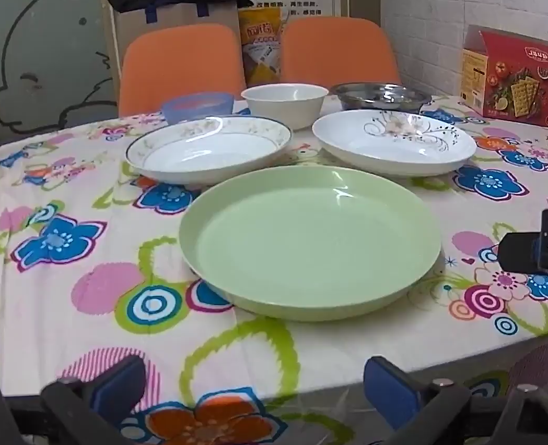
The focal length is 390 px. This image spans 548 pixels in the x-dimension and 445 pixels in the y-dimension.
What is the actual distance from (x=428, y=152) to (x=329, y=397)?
1.098 ft

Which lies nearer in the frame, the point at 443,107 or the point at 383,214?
the point at 383,214

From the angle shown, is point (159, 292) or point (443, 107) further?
point (443, 107)

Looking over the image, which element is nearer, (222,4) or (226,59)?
(226,59)

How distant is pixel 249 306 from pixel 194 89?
0.933 meters

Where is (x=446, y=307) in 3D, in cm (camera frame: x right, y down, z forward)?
(10.4, 4.8, 21.3)

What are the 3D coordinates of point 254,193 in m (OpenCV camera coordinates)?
(-0.017, -0.025, 0.332)

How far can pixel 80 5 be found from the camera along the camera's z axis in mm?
1270

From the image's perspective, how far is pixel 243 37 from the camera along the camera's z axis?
1340 mm

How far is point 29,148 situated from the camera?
1.814 feet

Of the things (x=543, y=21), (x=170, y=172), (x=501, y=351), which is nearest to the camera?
(x=501, y=351)

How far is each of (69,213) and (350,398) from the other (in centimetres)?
30.2

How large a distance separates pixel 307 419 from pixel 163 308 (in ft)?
0.349

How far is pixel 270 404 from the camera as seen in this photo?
0.170m

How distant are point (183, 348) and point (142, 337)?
0.027 m

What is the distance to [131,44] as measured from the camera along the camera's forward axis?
3.248ft

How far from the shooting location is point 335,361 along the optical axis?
184 millimetres

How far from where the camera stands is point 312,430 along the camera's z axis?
182mm

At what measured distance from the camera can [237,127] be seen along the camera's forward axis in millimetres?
464

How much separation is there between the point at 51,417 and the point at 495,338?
0.214 meters

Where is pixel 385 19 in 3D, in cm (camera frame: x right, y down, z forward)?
(45.3, -83.8, 138.5)

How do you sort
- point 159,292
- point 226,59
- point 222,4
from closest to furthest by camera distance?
1. point 159,292
2. point 226,59
3. point 222,4

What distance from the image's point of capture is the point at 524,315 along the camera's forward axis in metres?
0.201
